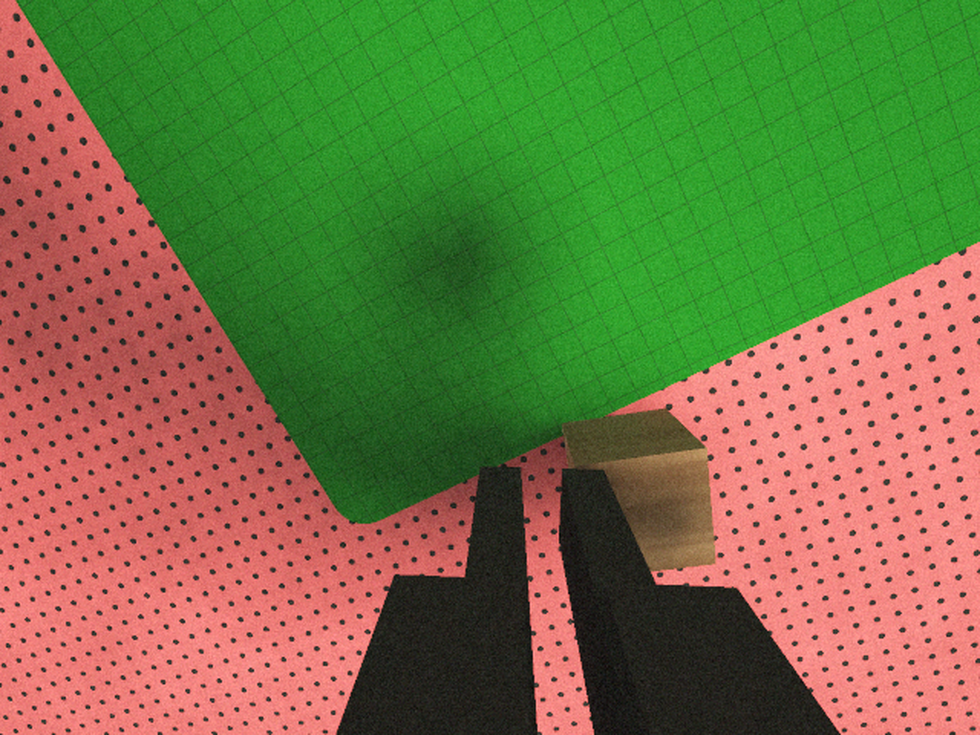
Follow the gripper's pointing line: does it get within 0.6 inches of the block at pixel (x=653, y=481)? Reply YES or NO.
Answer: NO
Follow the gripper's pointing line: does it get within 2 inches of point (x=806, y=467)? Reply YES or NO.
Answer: NO
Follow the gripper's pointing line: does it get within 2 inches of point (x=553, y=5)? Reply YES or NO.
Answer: NO
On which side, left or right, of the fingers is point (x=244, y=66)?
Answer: left
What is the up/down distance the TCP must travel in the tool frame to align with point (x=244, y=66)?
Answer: up 4.9 inches
